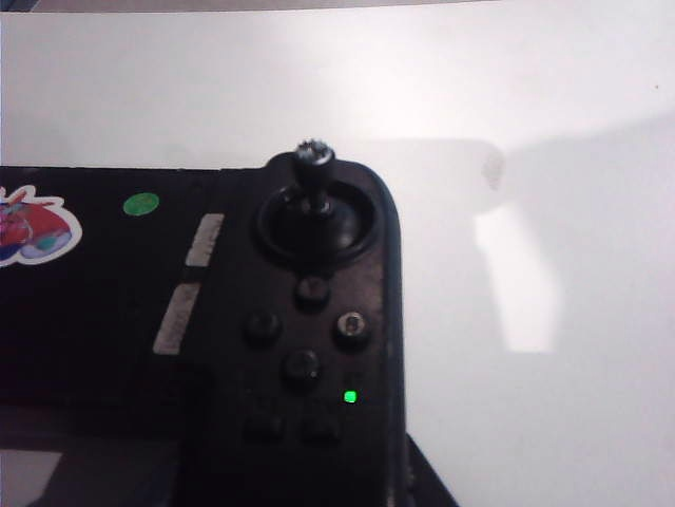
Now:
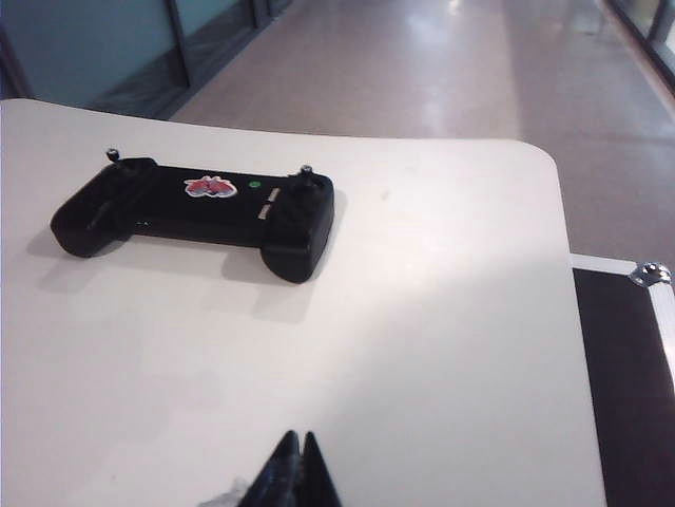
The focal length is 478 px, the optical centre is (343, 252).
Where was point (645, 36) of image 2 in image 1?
out of view
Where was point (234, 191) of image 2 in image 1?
[75, 238]
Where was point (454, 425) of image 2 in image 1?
out of view
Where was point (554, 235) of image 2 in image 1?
out of view
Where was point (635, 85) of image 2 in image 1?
out of view
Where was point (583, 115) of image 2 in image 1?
out of view
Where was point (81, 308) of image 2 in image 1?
out of view
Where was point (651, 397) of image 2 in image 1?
out of view
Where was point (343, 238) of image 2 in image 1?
[431, 339]
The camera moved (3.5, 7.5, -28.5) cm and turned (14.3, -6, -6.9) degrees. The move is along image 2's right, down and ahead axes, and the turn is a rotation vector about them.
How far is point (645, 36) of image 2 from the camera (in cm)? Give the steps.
Match in image 1: out of view, so can't triangulate
Depth ≈ 270.8 cm
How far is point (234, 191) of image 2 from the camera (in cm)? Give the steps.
Match in image 1: (75, 238)
Lens distortion: small
Without the rotation = (75, 238) rotated by (-14.3, 6, 6.9) degrees = (130, 328)
Disparity in y = 328 - 191 = 137 px
Pixels from centre = 328 - 252 = 76 px
Depth = (focal length · move down - pixels from centre · move ahead) / disparity = (478 · 7.5 - 76 · (-28.5)) / 137 = (3585 - (-2166)) / 137 = 5751 / 137 = 42.0 cm
